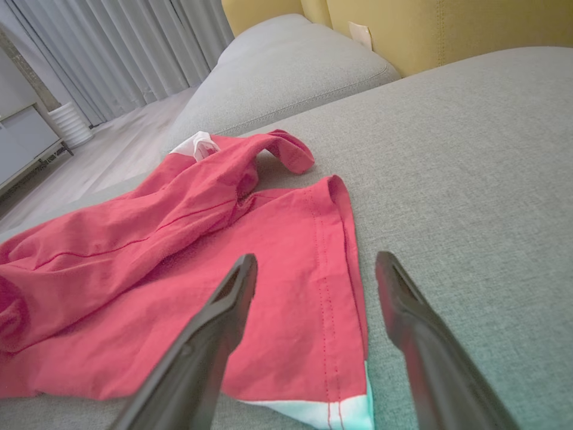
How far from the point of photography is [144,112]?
3339mm

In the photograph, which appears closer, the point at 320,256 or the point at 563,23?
the point at 320,256

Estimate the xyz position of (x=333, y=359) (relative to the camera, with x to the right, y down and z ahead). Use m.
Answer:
(0.022, 0.067, 0.130)

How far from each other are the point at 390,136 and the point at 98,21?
4029 mm

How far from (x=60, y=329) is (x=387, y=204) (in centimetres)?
22.3

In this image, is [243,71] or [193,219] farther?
[243,71]

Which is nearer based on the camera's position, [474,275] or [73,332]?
[474,275]

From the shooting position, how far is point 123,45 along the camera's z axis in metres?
3.346

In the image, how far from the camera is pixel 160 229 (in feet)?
0.688

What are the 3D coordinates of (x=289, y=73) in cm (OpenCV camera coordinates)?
(0.8, -31.6, 68.6)

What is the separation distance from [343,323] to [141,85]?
409.4cm

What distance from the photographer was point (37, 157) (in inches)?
97.69

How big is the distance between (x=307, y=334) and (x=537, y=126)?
0.226 metres

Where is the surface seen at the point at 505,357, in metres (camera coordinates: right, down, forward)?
(0.092, 0.060, 0.111)

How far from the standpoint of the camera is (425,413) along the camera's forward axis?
6.1cm

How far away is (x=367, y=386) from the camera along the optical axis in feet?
0.387

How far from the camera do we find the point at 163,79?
3.537m

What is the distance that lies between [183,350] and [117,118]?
418.1cm

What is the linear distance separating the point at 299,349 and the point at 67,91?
4.385 meters

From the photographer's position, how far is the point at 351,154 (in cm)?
25.6

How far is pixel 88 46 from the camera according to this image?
3.327 m

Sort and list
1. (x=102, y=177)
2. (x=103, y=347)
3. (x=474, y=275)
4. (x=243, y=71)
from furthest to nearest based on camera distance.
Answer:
(x=102, y=177), (x=243, y=71), (x=103, y=347), (x=474, y=275)

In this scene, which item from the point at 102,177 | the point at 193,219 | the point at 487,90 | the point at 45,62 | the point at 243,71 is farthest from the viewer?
the point at 45,62
